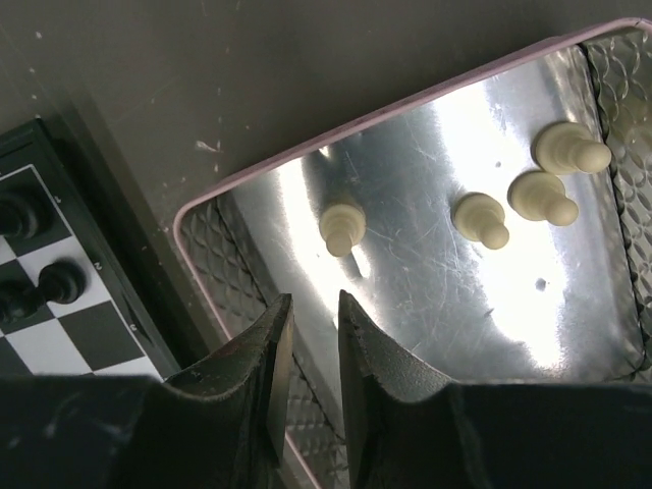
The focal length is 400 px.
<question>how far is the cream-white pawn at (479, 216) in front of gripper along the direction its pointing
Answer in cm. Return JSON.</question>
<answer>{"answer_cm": 3.8}</answer>
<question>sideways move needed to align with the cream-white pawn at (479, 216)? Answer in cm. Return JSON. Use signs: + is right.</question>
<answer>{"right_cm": 6.9}</answer>
